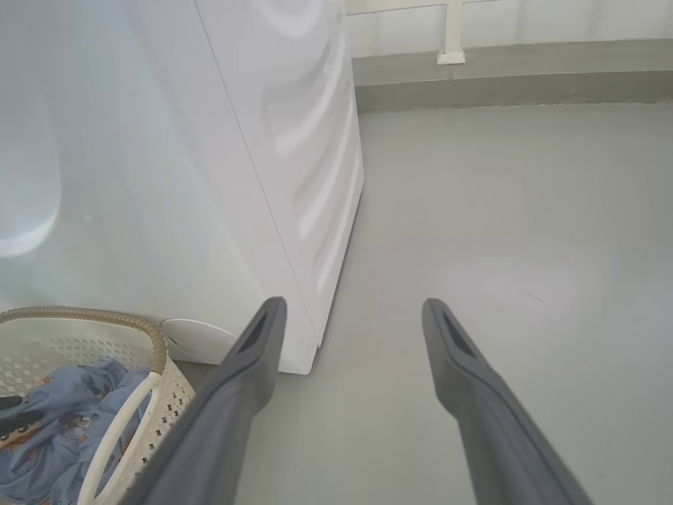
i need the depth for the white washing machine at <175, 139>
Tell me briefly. Maybe 20.1 centimeters.
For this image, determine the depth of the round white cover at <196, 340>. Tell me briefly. The round white cover at <196, 340> sits about 39.5 centimeters away.
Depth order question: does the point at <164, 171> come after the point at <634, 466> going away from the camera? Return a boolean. false
